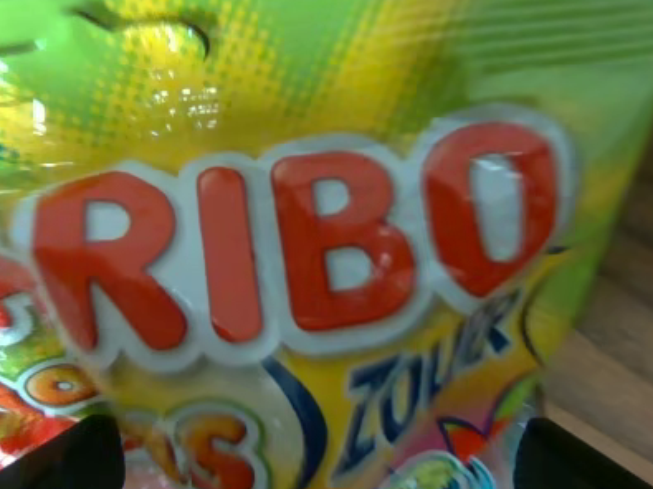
**Question:** From the camera, how far is pixel (386, 299)?
**Answer:** 7.7 cm

**Question:** how much farther is pixel (582, 433) compared to pixel (28, 258)
**Answer:** 4.9 cm

**Question:** So how far away from us is pixel (75, 218) in this picture?
**Answer:** 7.3 cm

**Question:** Can you tell how far pixel (28, 273) is from the camera?
**Answer:** 7.3 cm

**Question:** what is distance of pixel (381, 175) to the camera
**Answer:** 7.4 cm

**Question:** Please tell me the depth of pixel (420, 180) as seen from the camera.
**Answer:** 7.5 cm

